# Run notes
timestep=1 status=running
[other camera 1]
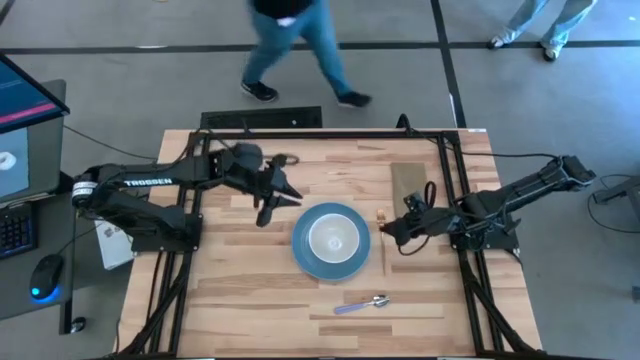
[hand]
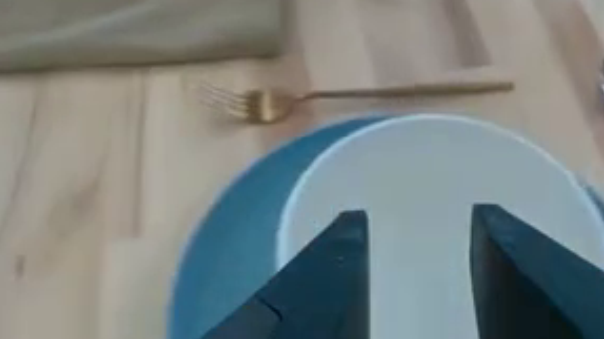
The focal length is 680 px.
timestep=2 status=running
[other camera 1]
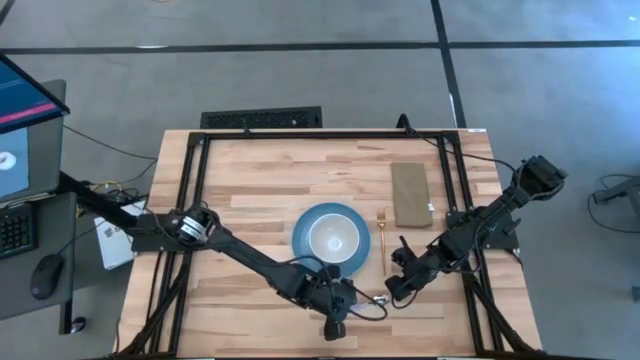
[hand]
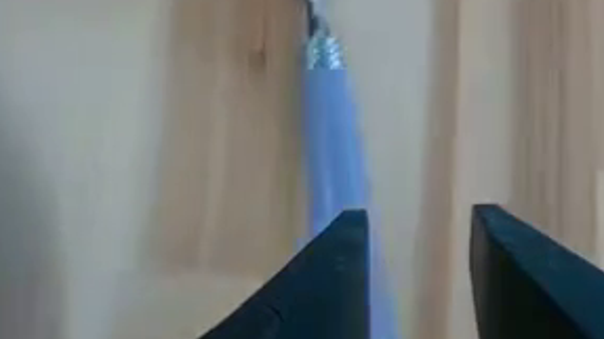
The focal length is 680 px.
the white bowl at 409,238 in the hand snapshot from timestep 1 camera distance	35.3 cm
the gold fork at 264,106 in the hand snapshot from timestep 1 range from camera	45.7 cm
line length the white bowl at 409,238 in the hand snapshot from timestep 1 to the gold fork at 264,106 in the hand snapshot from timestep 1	15.3 cm
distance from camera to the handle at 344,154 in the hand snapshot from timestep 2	18.0 cm
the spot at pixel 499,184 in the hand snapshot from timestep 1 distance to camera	33.9 cm
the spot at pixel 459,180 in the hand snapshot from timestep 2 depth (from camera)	18.9 cm
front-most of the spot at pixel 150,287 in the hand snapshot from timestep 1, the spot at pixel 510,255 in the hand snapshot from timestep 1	the spot at pixel 510,255 in the hand snapshot from timestep 1
